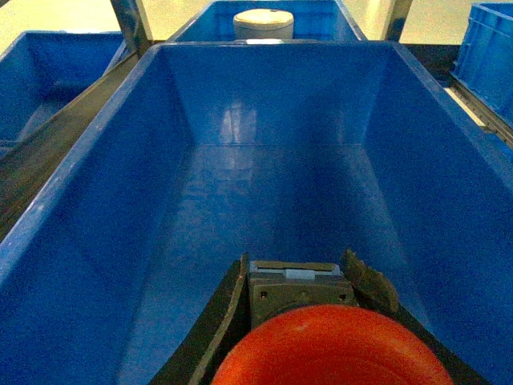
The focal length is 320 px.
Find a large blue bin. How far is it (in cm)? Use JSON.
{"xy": [309, 151], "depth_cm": 55.8}
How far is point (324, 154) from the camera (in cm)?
55.2
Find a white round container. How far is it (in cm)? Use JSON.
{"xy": [260, 23], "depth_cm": 75.0}
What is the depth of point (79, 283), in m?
0.253
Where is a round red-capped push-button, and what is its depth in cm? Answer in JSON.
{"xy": [323, 344], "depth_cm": 6.0}
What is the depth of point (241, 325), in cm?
7.9
